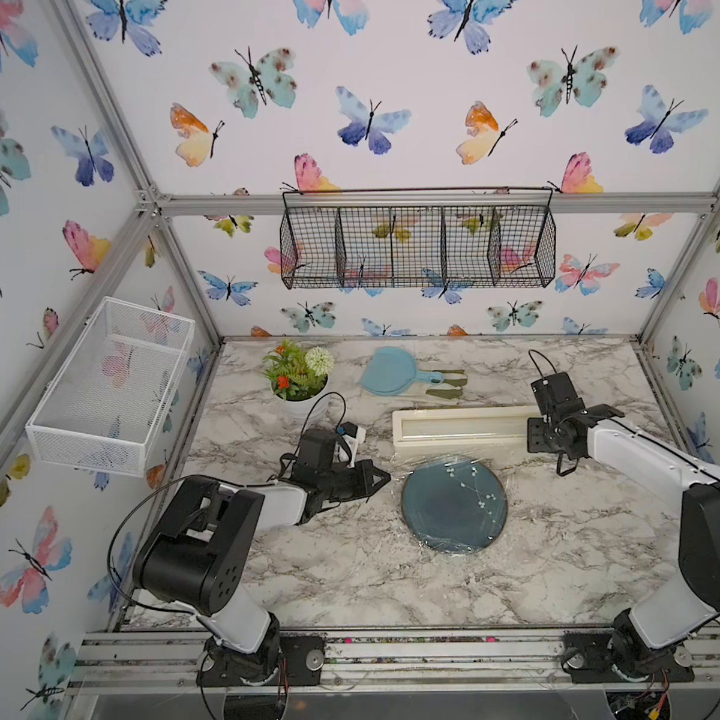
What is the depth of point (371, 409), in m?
1.092
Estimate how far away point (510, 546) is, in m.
0.878
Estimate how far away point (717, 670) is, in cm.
73.9
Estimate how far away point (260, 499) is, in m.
0.510
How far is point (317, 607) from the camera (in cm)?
81.1
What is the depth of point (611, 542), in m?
0.886
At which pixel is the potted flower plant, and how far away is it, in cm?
(299, 378), 90.4 cm
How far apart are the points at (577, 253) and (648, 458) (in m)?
0.672
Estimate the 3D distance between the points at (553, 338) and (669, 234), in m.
0.364
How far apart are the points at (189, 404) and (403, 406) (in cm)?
54.8
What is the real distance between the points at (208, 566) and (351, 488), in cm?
38.4
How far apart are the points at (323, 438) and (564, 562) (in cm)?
51.5
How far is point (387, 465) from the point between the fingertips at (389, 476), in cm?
6.7
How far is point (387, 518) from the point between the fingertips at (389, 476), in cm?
8.3
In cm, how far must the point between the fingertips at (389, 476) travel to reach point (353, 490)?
11.2
